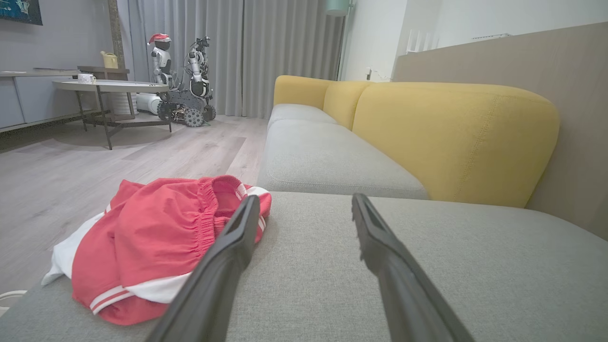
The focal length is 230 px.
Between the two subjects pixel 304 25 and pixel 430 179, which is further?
pixel 304 25

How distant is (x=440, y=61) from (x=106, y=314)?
1665 mm

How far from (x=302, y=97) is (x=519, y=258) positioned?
2719 millimetres

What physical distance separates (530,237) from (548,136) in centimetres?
43.1

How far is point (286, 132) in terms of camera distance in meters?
1.195

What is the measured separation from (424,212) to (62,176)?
5.767 feet

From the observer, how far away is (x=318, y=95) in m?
2.790

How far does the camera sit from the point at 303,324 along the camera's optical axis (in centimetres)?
24.2

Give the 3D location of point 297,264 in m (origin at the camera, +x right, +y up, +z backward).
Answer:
(-0.009, -0.112, -0.315)

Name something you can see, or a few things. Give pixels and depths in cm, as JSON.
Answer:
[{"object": "table", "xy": [109, 88], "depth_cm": 157.5}, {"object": "garment", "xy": [152, 242], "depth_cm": 23.4}]

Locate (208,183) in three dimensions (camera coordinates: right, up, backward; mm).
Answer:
(-128, -2, -314)

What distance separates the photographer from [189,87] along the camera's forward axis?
105.46 inches

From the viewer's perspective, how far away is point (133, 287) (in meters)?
0.209

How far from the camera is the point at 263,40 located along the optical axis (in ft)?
10.795

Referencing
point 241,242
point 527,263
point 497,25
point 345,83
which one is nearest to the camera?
point 241,242

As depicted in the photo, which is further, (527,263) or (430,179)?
(430,179)

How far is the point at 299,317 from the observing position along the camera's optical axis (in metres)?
0.248

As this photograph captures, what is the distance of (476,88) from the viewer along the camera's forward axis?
2.415 ft
